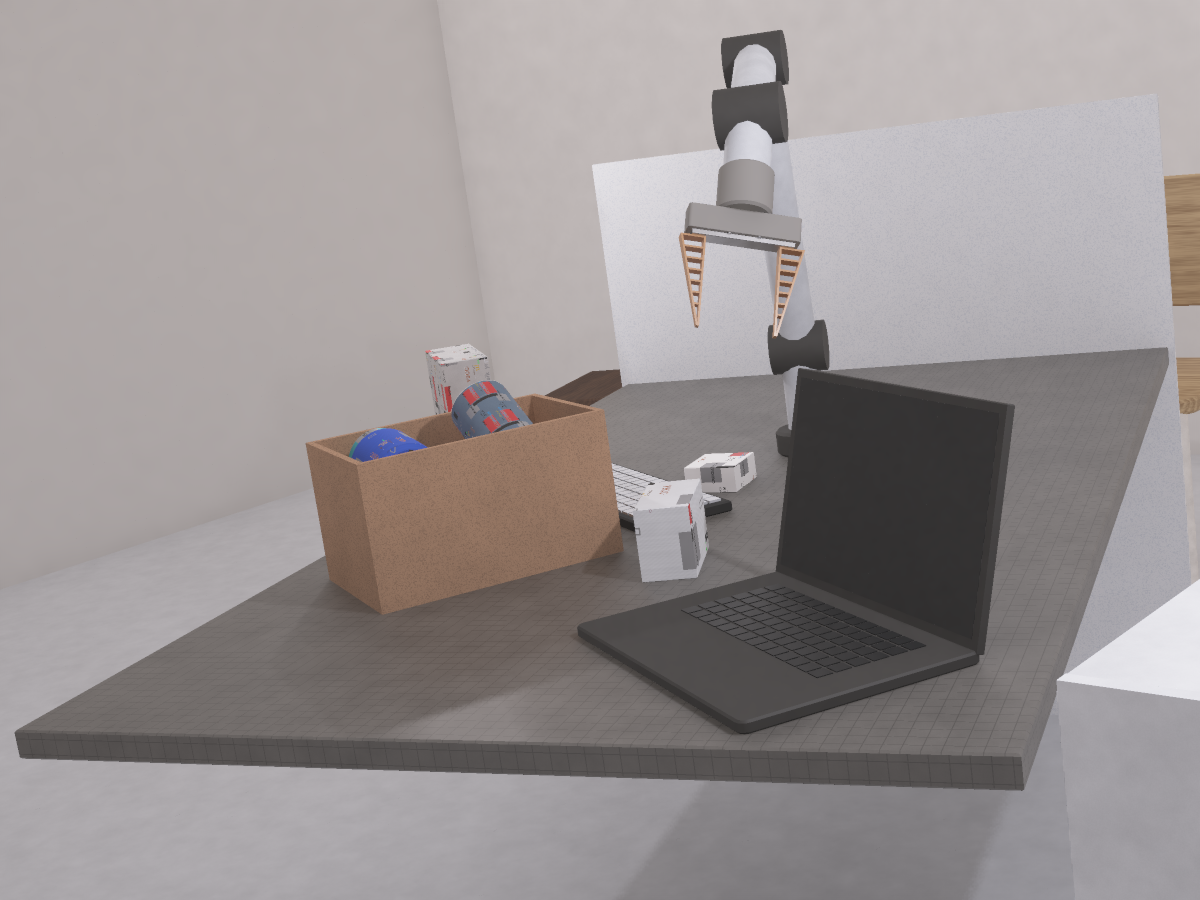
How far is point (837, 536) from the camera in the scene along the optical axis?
163.4cm

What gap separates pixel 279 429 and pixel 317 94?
1.168m

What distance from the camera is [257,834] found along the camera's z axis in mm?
2912

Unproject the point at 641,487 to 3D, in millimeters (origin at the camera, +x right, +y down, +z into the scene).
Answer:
(54, 49, 2180)

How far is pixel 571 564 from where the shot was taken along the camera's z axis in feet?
6.300

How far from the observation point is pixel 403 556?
1829 millimetres

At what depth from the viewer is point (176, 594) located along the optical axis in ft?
15.163

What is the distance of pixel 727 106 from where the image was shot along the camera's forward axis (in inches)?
73.22

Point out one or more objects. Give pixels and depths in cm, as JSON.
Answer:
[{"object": "box", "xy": [671, 530], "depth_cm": 178.9}]

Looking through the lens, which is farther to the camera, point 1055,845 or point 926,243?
point 926,243

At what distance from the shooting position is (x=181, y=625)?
430.3 centimetres

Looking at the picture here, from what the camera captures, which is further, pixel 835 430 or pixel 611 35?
pixel 611 35

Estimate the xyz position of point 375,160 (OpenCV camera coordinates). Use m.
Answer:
(-0.804, -1.037, 5.953)

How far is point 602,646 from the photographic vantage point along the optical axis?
62.74 inches

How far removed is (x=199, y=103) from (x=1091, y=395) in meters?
3.745

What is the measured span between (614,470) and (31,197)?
10.787ft

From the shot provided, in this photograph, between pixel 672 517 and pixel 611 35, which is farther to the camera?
pixel 611 35

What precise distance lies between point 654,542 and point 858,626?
0.328 metres
